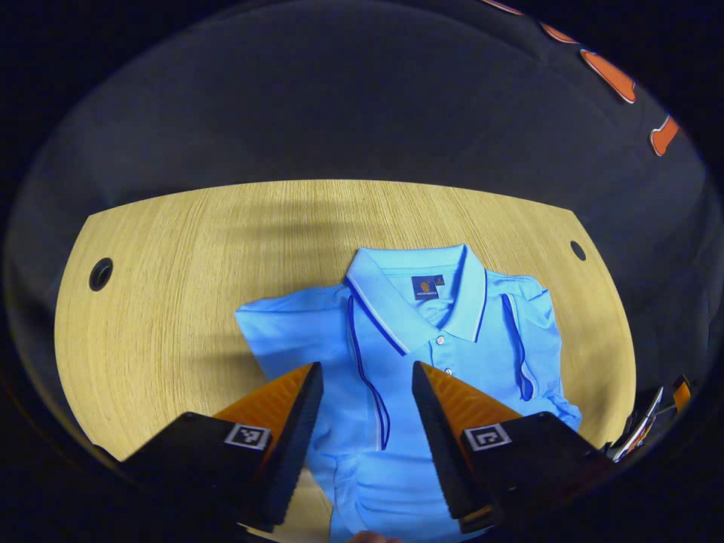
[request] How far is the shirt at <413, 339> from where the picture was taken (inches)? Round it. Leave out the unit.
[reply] 9
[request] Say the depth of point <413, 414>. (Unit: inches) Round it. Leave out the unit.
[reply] 7
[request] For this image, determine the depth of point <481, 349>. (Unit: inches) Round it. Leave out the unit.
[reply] 9
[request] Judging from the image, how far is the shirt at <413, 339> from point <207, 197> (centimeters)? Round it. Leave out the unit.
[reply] 34
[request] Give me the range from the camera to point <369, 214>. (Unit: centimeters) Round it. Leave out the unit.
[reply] 30
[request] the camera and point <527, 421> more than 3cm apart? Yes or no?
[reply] yes
